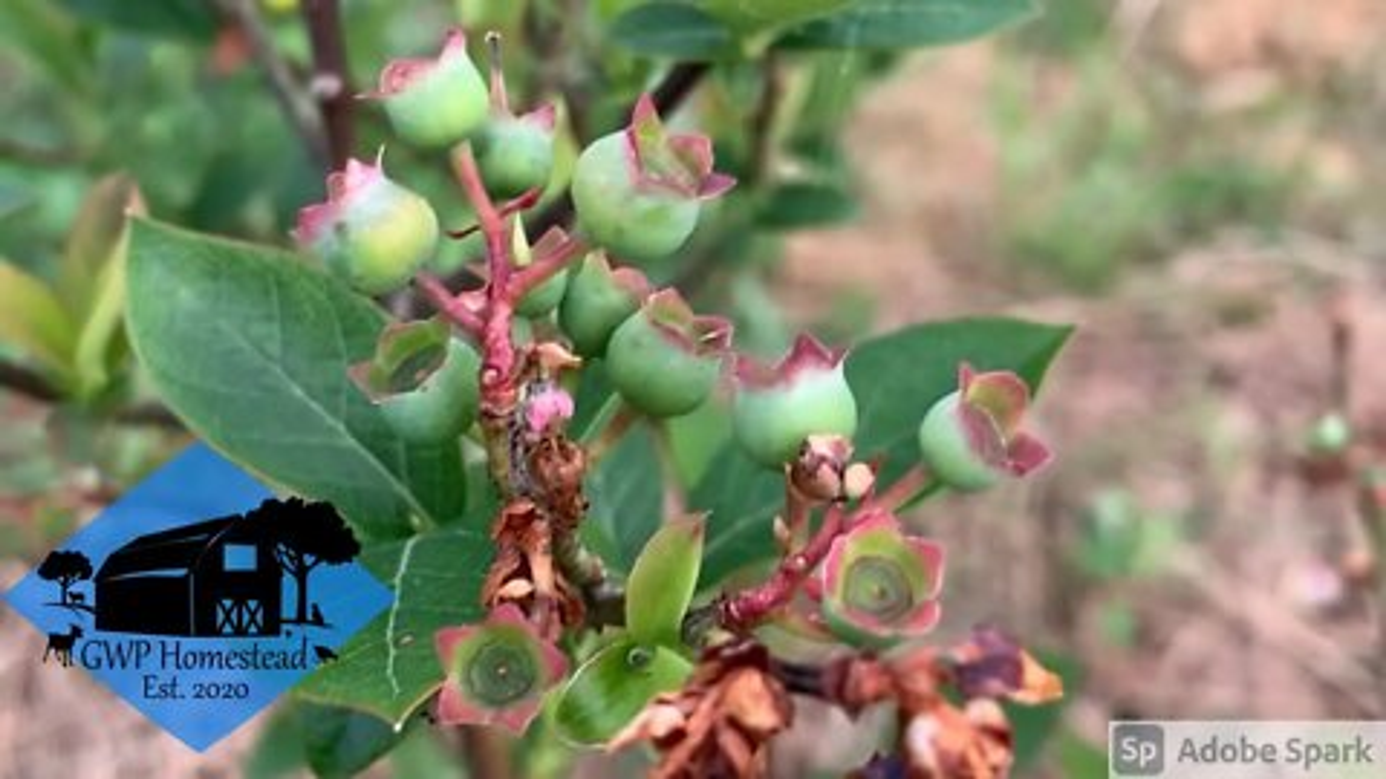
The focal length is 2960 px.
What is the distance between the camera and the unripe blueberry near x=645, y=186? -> About 22.0 cm
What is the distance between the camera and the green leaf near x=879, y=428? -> About 26.4 cm
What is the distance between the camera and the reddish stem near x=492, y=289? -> About 21.9 cm
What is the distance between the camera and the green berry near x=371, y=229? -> About 21.6 cm
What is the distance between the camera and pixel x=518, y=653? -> About 21.3 cm
